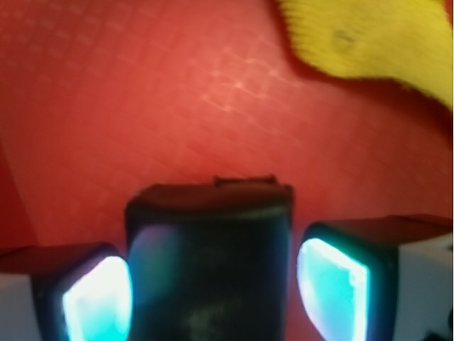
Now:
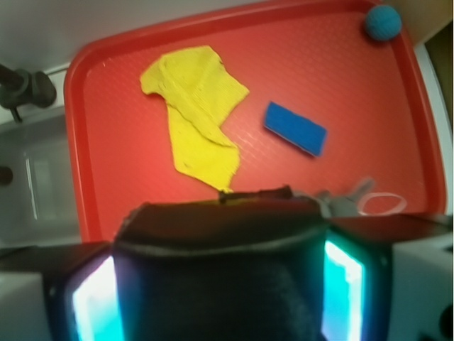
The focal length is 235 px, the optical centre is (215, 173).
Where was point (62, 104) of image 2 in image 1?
out of view
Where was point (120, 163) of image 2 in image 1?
[84, 79]
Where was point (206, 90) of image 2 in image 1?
out of view
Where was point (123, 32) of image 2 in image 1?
out of view
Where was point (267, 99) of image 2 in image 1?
out of view
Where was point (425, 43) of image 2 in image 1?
out of view
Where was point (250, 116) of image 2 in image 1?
out of view
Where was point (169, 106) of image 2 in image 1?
out of view
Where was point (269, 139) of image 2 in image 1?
out of view
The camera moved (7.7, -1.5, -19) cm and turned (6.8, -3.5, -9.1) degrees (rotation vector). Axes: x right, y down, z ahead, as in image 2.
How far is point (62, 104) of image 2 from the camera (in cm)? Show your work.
Same point in image 1: out of view, so can't triangulate
Depth by eye ≈ 28.8 cm
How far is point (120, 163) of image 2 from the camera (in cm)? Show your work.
Same point in image 1: (84, 79)
Lens distortion: too large to triangulate
Depth by eye ≈ 26.9 cm
